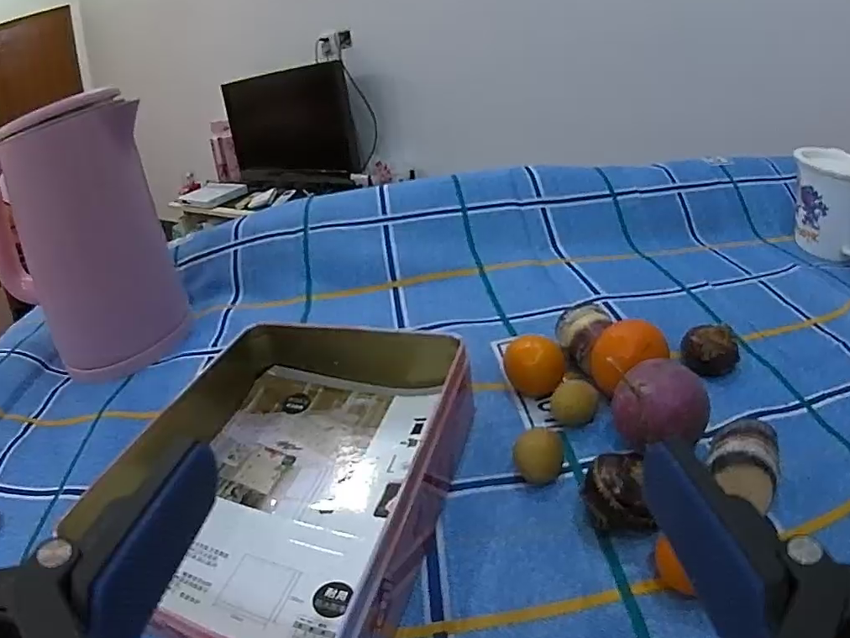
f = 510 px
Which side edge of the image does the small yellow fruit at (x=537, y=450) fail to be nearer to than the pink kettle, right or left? left
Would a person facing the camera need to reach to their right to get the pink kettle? yes
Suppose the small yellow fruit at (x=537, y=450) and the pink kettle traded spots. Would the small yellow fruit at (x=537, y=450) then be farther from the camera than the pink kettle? yes
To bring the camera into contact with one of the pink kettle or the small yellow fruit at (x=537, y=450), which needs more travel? the pink kettle
